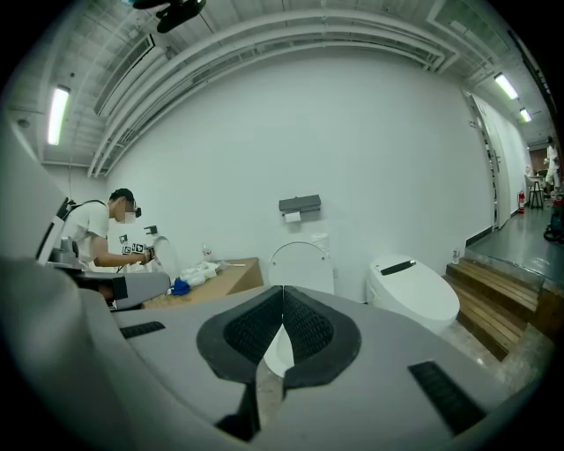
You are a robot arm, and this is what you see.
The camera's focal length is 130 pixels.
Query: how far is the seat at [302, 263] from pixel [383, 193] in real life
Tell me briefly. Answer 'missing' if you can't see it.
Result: Roughly 81.2cm in a straight line.
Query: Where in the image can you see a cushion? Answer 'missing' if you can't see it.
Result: missing
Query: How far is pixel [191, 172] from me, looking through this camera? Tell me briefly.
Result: 109.6cm from the camera.
